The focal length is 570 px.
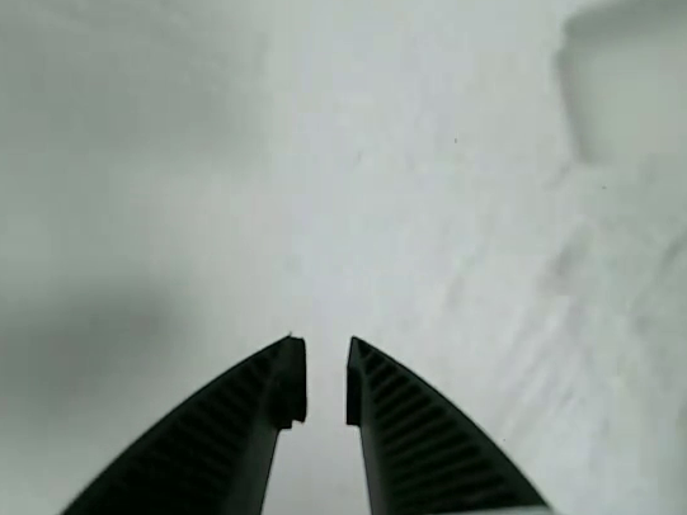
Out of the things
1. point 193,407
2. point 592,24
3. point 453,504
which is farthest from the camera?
point 592,24

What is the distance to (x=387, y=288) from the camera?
18.2 centimetres

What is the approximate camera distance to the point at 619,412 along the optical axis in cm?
19.1

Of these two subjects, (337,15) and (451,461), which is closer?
(451,461)

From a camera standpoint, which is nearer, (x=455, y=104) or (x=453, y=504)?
(x=453, y=504)

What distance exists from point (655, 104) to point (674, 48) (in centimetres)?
1.5

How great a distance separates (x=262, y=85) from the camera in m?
0.167

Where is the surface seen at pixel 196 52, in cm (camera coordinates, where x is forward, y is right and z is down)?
(16.5, -4.2, -5.8)

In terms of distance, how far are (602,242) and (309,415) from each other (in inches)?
4.29

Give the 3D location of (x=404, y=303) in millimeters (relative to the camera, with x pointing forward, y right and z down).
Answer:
(183, 19, 15)

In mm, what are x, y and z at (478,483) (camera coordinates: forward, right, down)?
(87, 21, 35)

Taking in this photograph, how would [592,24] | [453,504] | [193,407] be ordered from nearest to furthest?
[453,504] → [193,407] → [592,24]

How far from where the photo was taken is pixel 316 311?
0.184 m

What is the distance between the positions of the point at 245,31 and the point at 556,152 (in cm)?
9.6

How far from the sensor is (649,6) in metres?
0.159

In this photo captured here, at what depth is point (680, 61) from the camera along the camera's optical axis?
0.532ft

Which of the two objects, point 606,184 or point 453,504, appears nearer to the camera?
point 453,504

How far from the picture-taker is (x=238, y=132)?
0.170m

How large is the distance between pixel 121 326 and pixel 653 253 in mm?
169

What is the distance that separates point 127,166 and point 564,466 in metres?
0.174

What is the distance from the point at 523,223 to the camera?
6.89 inches

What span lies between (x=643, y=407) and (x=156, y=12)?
19.4cm

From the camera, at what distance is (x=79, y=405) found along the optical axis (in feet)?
0.644
